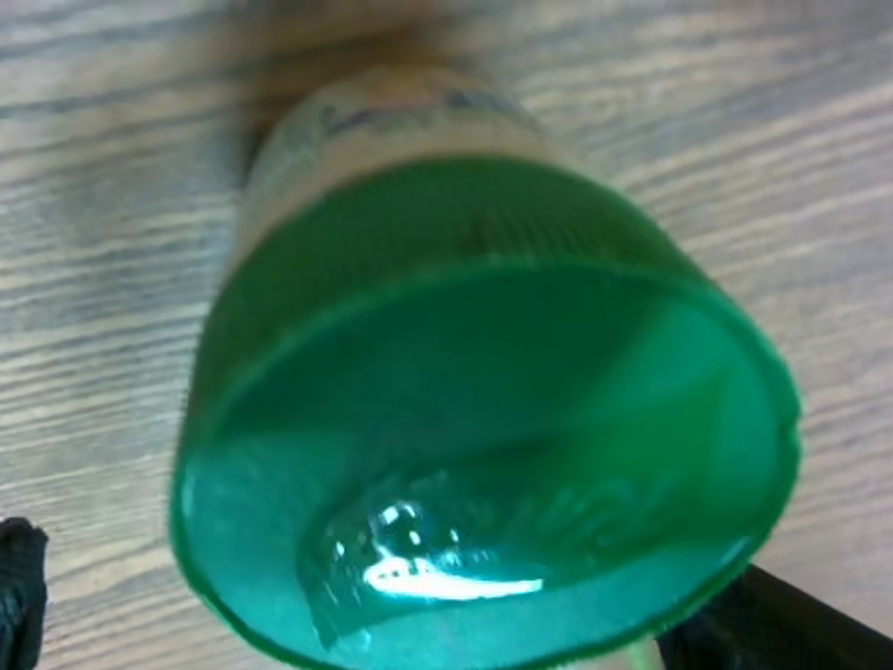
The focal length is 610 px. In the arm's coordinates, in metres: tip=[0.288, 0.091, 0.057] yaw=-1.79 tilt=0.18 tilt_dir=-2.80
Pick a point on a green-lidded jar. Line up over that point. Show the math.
Green-lidded jar: pixel (400, 371)
Where the gripper would land: (337, 329)
Offset right in the image ≈ 0.002 m
Offset up in the image ≈ 0.046 m (as if seen from straight overhead; perspective puts the point's pixel below the landing spot)
Image right, in the arm's axes = (cos(yaw), sin(yaw)) = (cos(-1.79), sin(-1.79)) = (-0.217, -0.976)
Image up, in the arm's axes = (-sin(yaw), cos(yaw)) = (0.976, -0.217)
Move = offset right × image right + offset up × image up = 0.002 × (-0.217, -0.976) + 0.046 × (0.976, -0.217) = (0.044, -0.012) m
Goal = tip + move = (0.288, 0.091) + (0.044, -0.012) = (0.332, 0.079) m
Distance to move = √(0.044² + (-0.012)²) = 0.046 m
Already lined up (within 0.02 m)? 0.046 ≥ 0.02, so no
